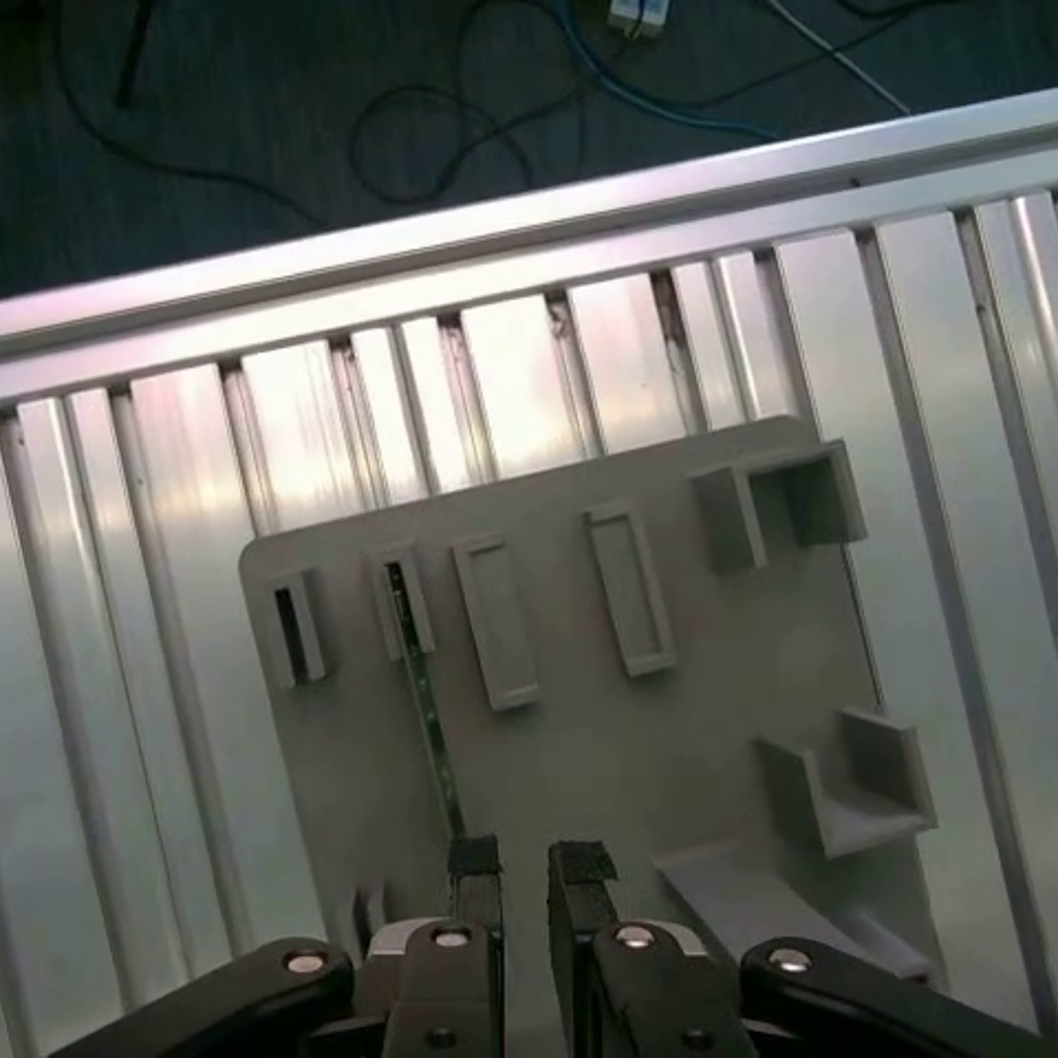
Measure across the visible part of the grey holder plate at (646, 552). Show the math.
Actual size ≈ 20.5 cm
Opposite edges: (303, 822), (872, 688)
Apparent size = √((872 - 303)² + (822 - 688)²) = 585 px
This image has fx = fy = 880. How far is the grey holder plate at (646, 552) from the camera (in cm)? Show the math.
Depth = focal length × actual size / apparent size = 880 × 20.5 / 585 = 30.8 cm
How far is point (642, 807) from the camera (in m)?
0.303
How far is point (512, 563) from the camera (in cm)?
30.2
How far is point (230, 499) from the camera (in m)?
0.308
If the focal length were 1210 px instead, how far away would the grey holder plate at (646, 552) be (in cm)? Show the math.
Depth = focal length × actual size / apparent size = 1210 × 20.5 / 585 = 42.4 cm
